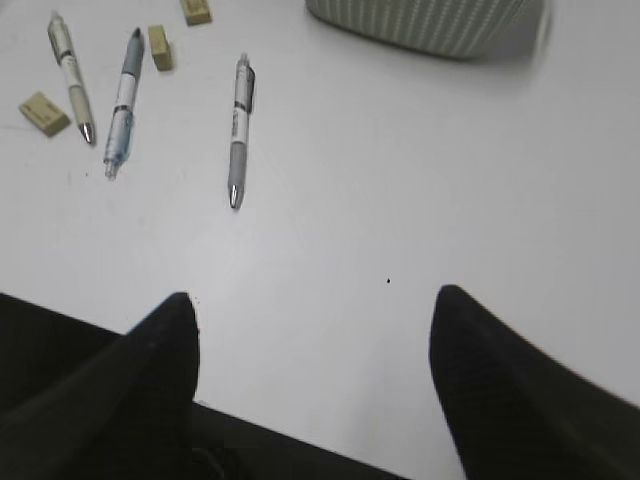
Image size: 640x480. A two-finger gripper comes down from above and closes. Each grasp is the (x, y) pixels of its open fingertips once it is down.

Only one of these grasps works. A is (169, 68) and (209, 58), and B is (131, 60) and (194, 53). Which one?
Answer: B

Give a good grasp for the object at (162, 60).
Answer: [[141, 57], [182, 49]]

